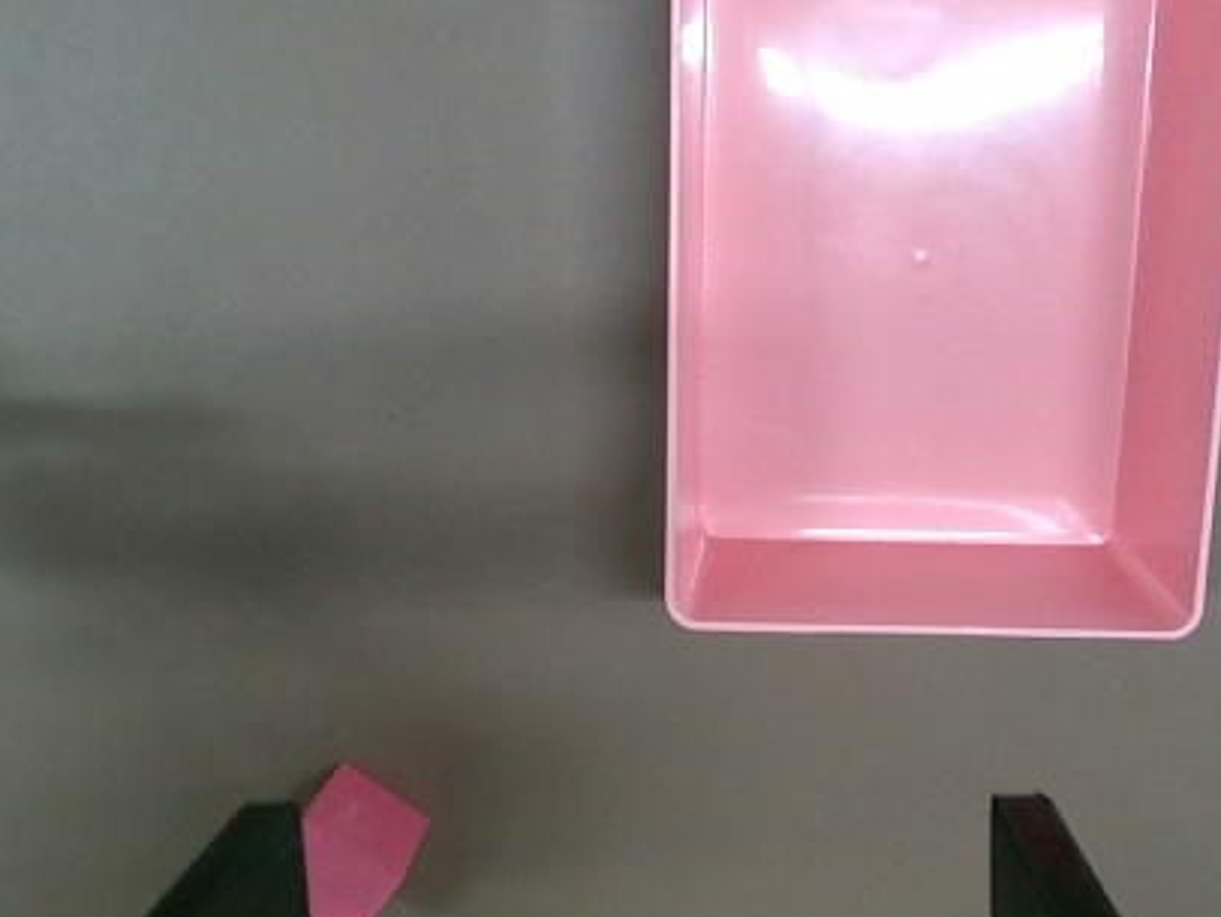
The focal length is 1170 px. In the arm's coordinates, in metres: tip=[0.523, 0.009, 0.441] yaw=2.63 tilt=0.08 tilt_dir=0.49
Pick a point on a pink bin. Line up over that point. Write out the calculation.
Pink bin: at (960, 611)
Spot straight below the gripper: (733, 347)
Error right in the image ~ 0.107 m
Error up in the image ~ -0.112 m
Image right, in the arm's axes = (cos(yaw), sin(yaw)) = (cos(2.63), sin(2.63)) = (-0.872, 0.490)
Image up, in the arm's axes = (-sin(yaw), cos(yaw)) = (-0.490, -0.872)
Move = error right * image right + error up * image up = 0.107 * (-0.872, 0.490) + (-0.112) * (-0.490, -0.872) = (-0.038, 0.150) m
New position = tip + move = (0.523, 0.009) + (-0.038, 0.150) = (0.485, 0.159) m
Length of the move = sqrt((-0.038)**2 + 0.150**2) = 0.155 m
Lined up before moving (within 0.02 m)? 0.155 >= 0.02, so no
